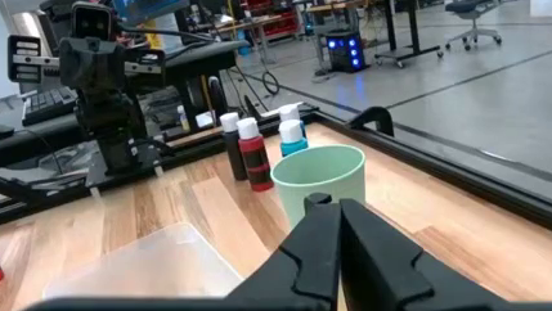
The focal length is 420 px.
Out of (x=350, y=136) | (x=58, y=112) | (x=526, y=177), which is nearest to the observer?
(x=350, y=136)

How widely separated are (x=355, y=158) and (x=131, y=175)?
47.6 centimetres

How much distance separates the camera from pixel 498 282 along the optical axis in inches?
12.92

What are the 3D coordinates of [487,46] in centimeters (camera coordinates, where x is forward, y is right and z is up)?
(471.1, 247.8, 127.5)

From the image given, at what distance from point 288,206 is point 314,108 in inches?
20.26

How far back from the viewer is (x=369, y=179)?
1.788 ft

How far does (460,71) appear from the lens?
408.6 cm

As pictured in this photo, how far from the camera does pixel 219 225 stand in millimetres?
522

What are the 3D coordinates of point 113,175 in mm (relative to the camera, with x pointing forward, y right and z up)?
(718, -271, -33)

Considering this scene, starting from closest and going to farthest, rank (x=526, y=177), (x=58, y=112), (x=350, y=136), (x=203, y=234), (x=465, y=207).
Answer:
(x=465, y=207) < (x=203, y=234) < (x=350, y=136) < (x=58, y=112) < (x=526, y=177)

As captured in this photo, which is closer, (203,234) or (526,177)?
(203,234)

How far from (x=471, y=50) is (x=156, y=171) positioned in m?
4.878

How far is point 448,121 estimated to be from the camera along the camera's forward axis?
301.4 centimetres

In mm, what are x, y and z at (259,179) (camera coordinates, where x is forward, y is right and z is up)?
(591, -23, -33)

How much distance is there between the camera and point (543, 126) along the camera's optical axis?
8.478 ft

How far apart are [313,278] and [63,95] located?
4.231 feet

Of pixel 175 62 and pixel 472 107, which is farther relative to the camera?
pixel 472 107

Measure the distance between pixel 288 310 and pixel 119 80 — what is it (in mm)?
562

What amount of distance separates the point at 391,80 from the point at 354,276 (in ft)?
14.552

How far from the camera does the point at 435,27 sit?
5.720 meters

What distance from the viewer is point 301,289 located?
6.1cm

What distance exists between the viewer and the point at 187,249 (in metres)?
0.460

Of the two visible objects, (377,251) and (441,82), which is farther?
(441,82)
